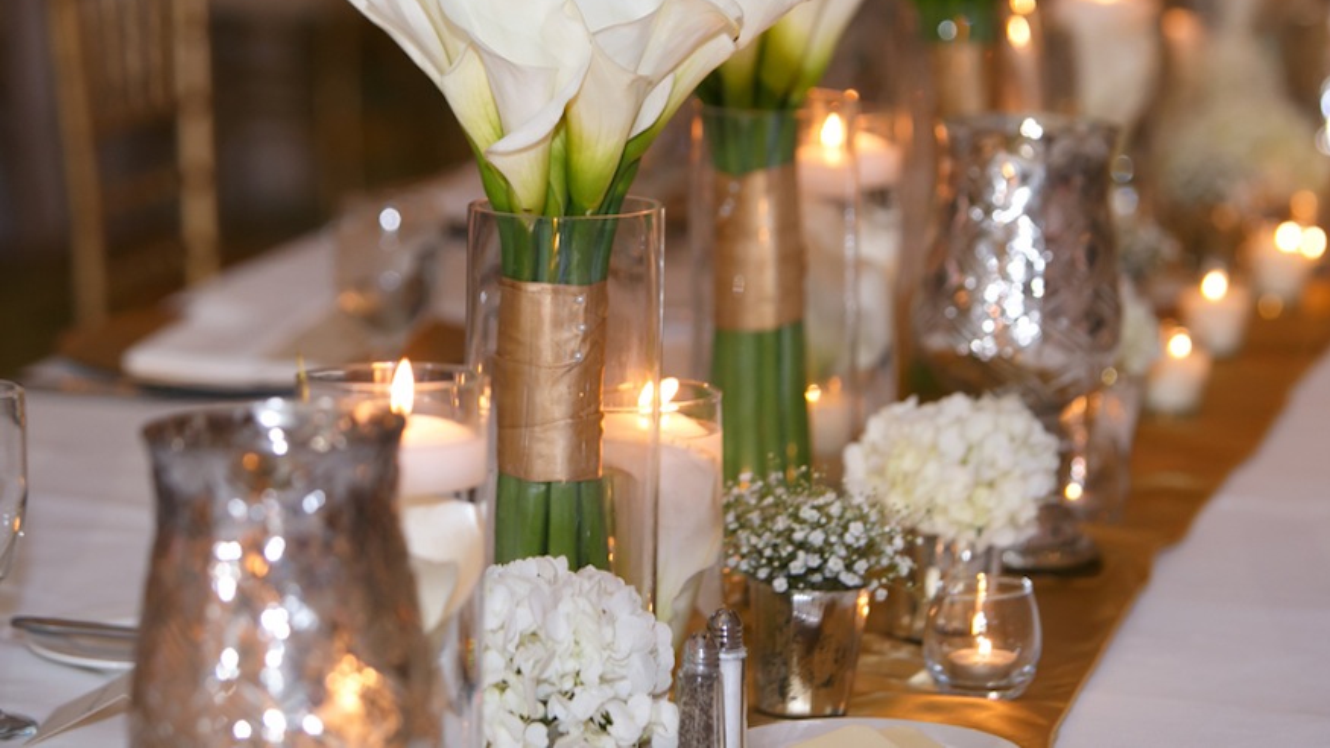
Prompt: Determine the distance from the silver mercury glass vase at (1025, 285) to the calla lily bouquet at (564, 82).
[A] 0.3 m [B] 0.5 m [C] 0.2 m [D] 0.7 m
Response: [B]

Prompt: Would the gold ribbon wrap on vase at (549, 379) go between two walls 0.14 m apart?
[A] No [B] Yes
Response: [B]

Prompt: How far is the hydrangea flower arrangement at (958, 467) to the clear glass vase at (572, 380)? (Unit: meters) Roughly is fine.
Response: 0.3 m

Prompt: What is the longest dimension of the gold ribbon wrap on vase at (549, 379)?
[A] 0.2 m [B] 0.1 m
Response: [B]

